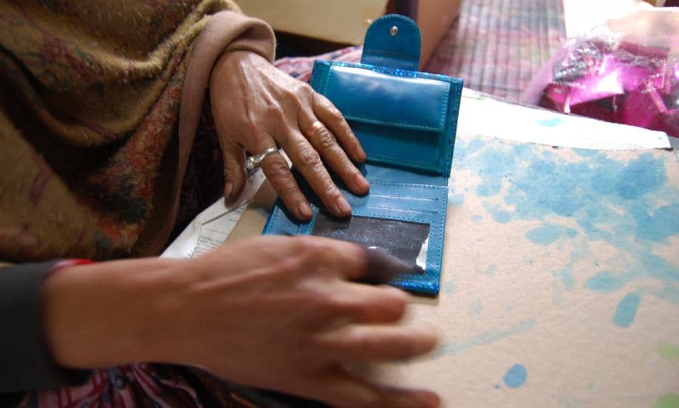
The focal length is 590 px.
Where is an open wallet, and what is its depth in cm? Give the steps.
Location: (392, 150)
Opposite edges: (390, 283), (392, 14)
Apparent size = √((392 - 390)² + (283 - 14)²) = 269 px
Real size ≈ 20.0 cm
Depth = focal length · real size / apparent size = 590 · 20.0 / 269 = 43.9 cm
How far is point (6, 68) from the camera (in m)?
0.34
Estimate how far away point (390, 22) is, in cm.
46.9
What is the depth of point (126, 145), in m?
0.41
